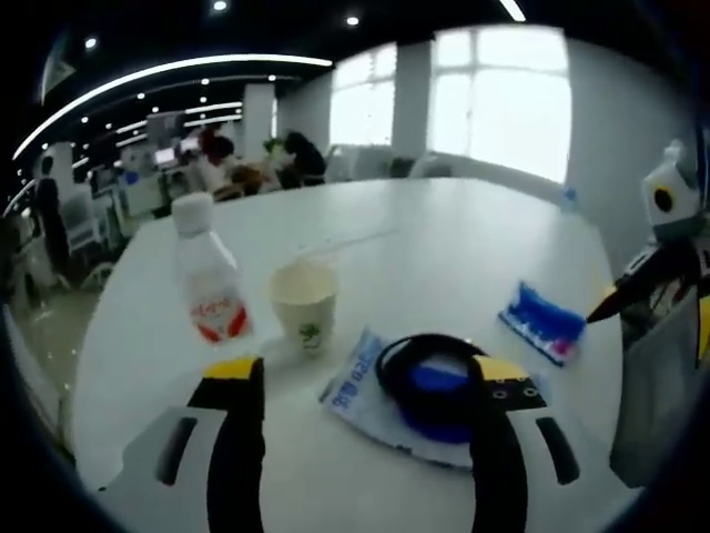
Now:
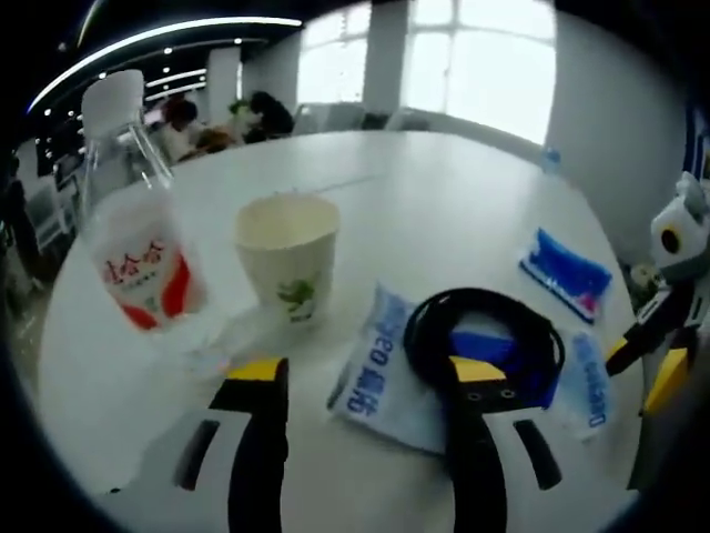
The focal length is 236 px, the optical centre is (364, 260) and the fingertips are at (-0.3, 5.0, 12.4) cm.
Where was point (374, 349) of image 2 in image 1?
[354, 370]
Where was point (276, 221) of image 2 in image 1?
[298, 284]
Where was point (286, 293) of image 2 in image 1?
[303, 330]
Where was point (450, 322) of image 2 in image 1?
[416, 358]
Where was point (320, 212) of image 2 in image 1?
[326, 280]
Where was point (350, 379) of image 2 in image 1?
[335, 387]
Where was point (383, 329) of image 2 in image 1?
[363, 358]
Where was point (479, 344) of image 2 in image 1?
[438, 377]
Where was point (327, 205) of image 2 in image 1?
[332, 274]
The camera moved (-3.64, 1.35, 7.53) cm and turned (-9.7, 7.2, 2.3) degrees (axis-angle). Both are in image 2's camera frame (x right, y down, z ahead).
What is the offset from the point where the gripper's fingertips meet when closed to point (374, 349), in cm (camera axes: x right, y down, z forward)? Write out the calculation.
Same point in image 1: (354, 370)
Lens distortion: small
Corrected for the turn = (354, 370) rotated by (9.7, -7.2, -2.3) degrees = (329, 326)
Disparity in x = 329 − 374 = -45 px
Pixels from centre = 329 − 364 = -35 px
Depth = (focal length × move right − pixels from centre × move ahead) ÷ disparity = (236 × (-3.64) − (-35) × 7.53) ÷ (-45) = (-859.04 − (-263.55)) ÷ (-45) = -595.49 ÷ (-45) = 13.2 cm
Right of the camera ≈ 0.6 cm
Down from the camera ≈ 5.2 cm
Offset = (right, down, depth) − fingertips = (0.6, 5.2, 13.2) − (-0.3, 5.0, 12.4) = (0.9, 0.2, 0.8) cm
If I closed now, would that point be between the fingertips? maybe
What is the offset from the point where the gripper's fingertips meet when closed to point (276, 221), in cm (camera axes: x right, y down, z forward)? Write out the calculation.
Same point in image 1: (298, 284)
Lens distortion: too large to triangulate
Depth by eye ≈ 14.6 cm
Right of the camera ≈ -5.8 cm
Down from the camera ≈ -2.6 cm
Offset = (right, down, depth) − fingertips = (-5.8, -2.6, 14.6) − (-0.3, 5.0, 12.4) = (-5.5, -7.6, 2.2) cm
If I closed now, would that point be between the fingertips? no
